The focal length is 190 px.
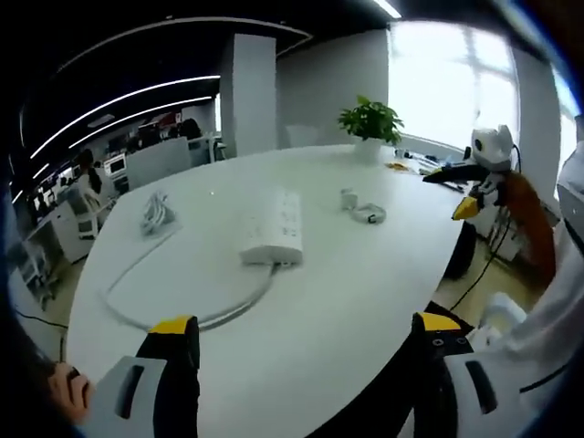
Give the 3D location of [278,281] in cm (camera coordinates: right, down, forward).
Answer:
(-2.9, 7.2, 25.0)

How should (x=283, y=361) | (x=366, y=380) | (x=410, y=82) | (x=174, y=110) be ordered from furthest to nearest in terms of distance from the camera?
1. (x=174, y=110)
2. (x=410, y=82)
3. (x=283, y=361)
4. (x=366, y=380)

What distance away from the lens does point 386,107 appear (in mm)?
855

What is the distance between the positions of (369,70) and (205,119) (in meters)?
4.501

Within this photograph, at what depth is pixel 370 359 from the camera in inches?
5.87

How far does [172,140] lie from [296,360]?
1.332m

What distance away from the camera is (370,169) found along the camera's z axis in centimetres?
77.5

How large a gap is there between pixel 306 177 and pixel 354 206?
281 mm

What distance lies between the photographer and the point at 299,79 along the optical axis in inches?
110.29

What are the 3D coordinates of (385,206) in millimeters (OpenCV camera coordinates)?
(211, -52, 446)

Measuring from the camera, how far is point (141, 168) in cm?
88.1

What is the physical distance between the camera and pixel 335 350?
0.533ft

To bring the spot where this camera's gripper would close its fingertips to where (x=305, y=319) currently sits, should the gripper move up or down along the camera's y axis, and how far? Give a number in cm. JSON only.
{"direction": "down", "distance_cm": 5.2}

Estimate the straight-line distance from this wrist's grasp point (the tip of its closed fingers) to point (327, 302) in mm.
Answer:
107

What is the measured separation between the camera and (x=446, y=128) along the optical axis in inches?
58.51

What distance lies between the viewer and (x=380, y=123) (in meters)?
0.813

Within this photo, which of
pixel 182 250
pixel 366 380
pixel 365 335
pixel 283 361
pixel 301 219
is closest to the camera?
pixel 366 380

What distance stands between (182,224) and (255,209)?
0.178m

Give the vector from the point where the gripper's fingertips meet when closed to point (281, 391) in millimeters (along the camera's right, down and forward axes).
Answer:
(-14, 96, 1)

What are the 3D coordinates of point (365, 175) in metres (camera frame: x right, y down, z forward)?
(0.246, -0.196, 0.685)

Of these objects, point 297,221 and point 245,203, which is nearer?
point 297,221

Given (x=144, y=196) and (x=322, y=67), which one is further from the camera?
(x=322, y=67)

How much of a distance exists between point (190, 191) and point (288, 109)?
347.3 centimetres

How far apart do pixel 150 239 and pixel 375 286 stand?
0.450 metres

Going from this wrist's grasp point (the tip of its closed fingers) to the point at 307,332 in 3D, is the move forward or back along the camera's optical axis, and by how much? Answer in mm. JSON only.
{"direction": "forward", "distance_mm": 59}

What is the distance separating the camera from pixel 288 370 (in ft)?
0.475

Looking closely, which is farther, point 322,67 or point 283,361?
point 322,67
